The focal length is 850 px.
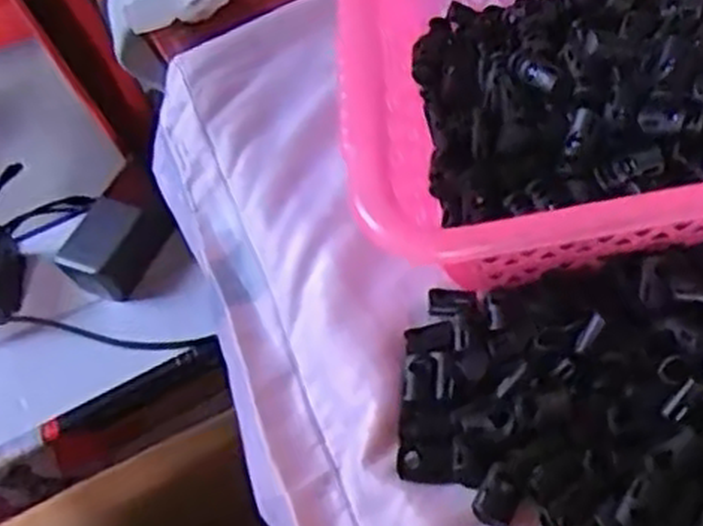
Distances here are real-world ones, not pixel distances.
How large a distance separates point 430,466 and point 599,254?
3.96 inches

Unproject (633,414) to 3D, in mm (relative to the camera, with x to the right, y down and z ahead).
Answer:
(99, 54, 287)

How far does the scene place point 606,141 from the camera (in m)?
0.32

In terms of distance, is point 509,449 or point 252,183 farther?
point 252,183

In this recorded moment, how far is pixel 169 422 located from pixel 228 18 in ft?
1.38

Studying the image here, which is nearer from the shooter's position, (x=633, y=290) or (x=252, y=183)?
(x=633, y=290)

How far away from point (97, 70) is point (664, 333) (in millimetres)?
805

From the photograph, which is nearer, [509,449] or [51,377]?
[509,449]

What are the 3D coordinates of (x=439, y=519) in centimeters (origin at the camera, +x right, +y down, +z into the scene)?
(3.1, 8.8, 29.5)

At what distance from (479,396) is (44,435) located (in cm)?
52.3

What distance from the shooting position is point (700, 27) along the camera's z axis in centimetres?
33.3

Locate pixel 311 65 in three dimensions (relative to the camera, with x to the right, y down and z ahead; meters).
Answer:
(-0.019, -0.102, 0.442)

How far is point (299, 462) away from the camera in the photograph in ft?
1.10

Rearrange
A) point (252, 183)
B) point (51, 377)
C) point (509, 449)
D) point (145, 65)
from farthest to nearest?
1. point (51, 377)
2. point (145, 65)
3. point (252, 183)
4. point (509, 449)

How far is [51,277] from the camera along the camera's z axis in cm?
81.4

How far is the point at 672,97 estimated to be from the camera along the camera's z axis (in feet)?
1.02

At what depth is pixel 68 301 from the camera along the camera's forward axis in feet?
2.65

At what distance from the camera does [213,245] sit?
410mm

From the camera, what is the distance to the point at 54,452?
0.77 metres

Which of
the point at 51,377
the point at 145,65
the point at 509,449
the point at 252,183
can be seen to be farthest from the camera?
the point at 51,377

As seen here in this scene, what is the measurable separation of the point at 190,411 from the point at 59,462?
0.11 metres

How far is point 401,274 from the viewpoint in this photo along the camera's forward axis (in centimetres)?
35.6

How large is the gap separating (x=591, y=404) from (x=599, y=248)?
0.193 feet
